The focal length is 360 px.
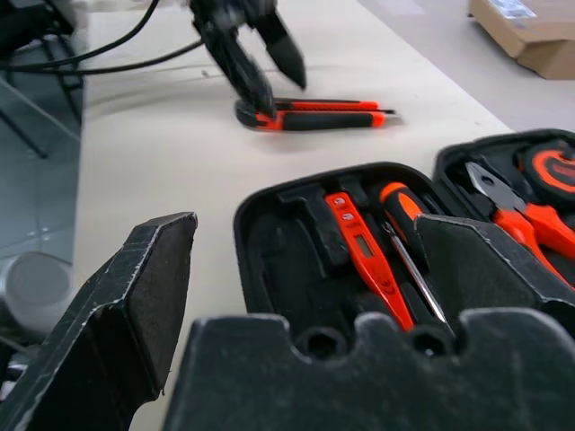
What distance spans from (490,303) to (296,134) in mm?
258

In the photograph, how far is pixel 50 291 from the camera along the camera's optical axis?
0.339m

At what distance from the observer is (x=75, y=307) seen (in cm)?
5.7

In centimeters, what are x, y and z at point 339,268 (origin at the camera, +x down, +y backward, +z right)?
(3.2, -20.8, 3.1)

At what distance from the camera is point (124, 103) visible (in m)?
0.342

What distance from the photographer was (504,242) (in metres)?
0.069

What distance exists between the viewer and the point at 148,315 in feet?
0.214

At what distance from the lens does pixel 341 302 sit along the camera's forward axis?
19.8 cm

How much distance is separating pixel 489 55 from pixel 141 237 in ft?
1.544

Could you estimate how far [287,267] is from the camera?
21.0 cm

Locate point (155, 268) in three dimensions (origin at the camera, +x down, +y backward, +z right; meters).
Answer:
(0.011, -0.070, -0.026)

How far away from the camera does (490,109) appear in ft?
1.105

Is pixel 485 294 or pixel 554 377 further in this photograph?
pixel 485 294

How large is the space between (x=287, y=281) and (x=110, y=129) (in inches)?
8.91

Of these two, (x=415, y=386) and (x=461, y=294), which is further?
(x=461, y=294)

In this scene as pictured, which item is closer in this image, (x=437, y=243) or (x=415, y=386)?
(x=415, y=386)

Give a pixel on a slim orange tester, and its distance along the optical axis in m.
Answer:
(368,269), 0.201 m

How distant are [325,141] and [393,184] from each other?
8.4 cm
